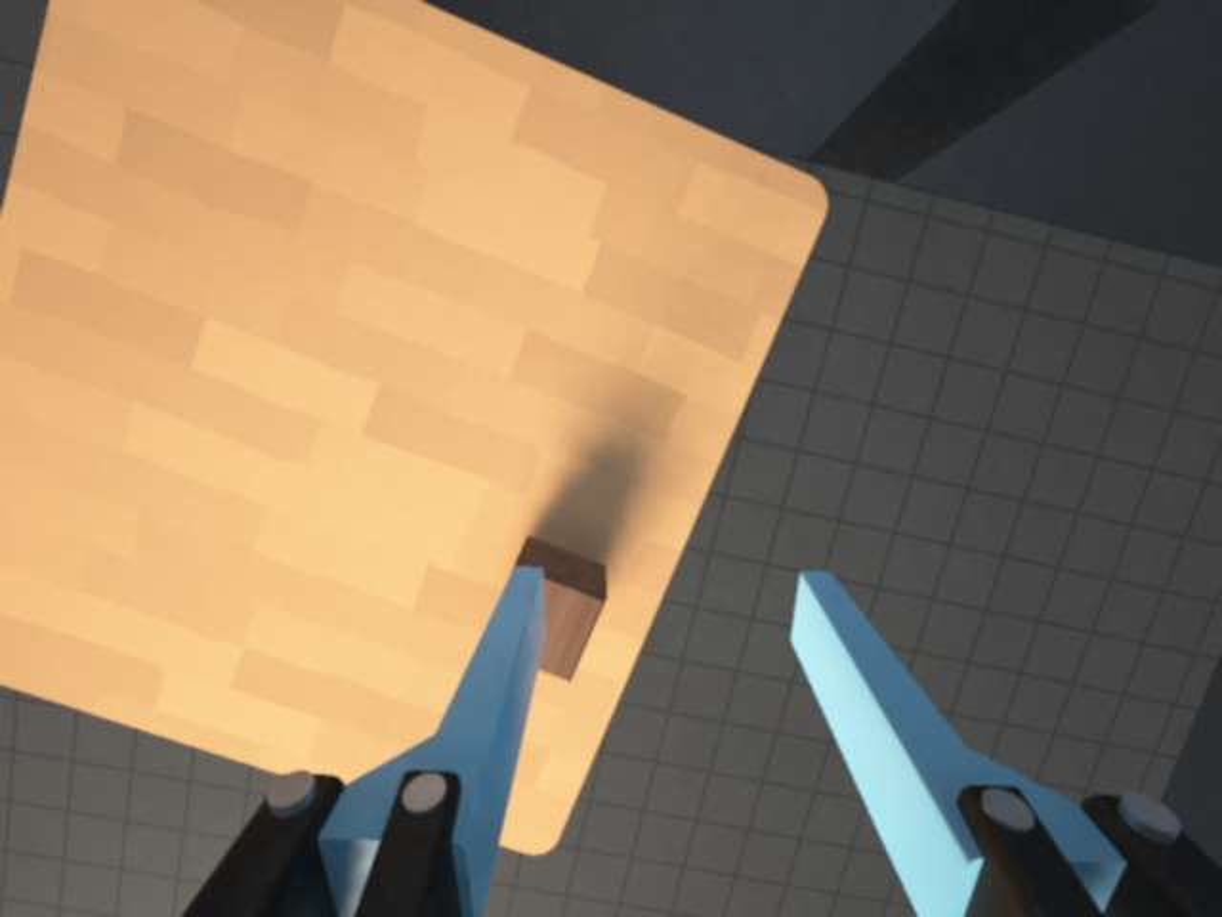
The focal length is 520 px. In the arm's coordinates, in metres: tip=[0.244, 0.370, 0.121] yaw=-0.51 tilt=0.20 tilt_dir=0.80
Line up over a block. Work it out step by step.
Block: pixel (566, 602)
Where the gripper would land: (639, 512)
Gap right in the picture ≈ -0.025 m
Gap up in the picture ≈ -0.021 m
Picture right, in the arm's axes = (cos(yaw), sin(yaw)) = (cos(-0.51), sin(-0.51)) = (0.873, -0.488)
Picture up, in the arm's axes = (-sin(yaw), cos(yaw)) = (0.488, 0.873)
Move = gap right × picture right + gap up × picture up = -0.025 × (0.873, -0.488) + (-0.021) × (0.488, 0.873) = (-0.032, -0.006) m
Target = tip + move = (0.244, 0.370) + (-0.032, -0.006) = (0.212, 0.364) m
Distance to move = √((-0.032)² + (-0.006)²) = 0.033 m
Already lined up (within 0.02 m)? 0.033 ≥ 0.02, so no
